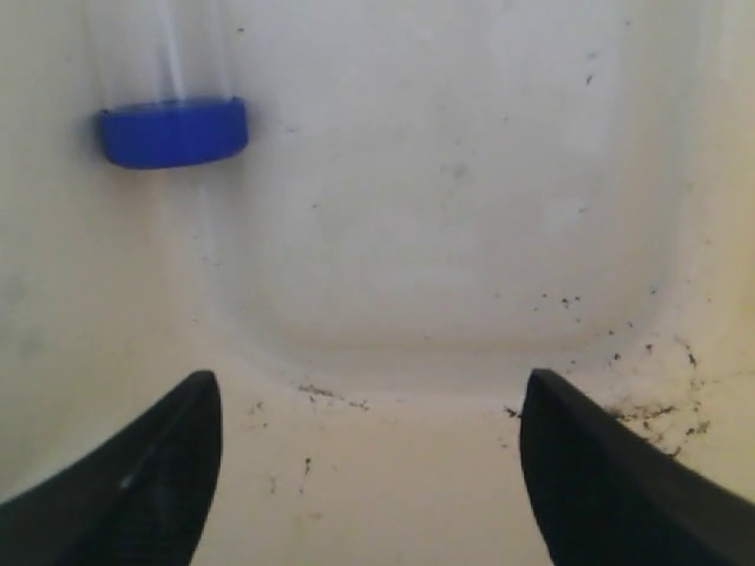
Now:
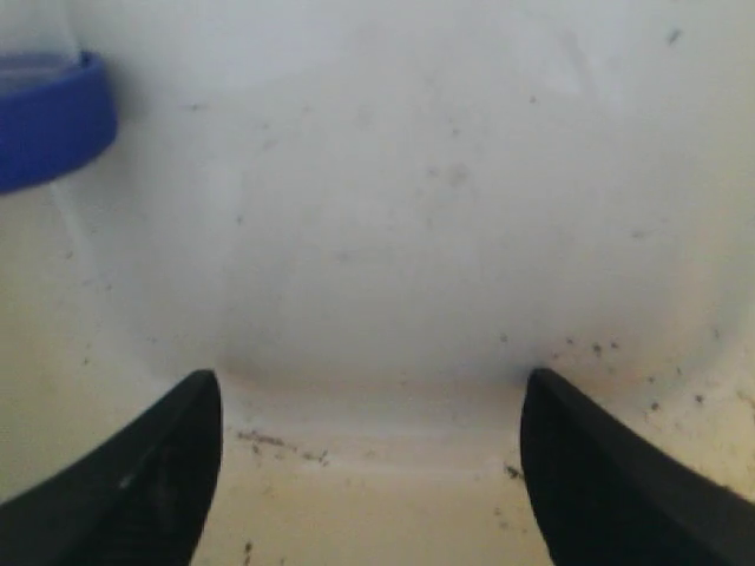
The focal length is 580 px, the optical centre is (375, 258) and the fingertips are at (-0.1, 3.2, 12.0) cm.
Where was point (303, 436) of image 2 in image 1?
[348, 388]
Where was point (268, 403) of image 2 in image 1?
[322, 361]
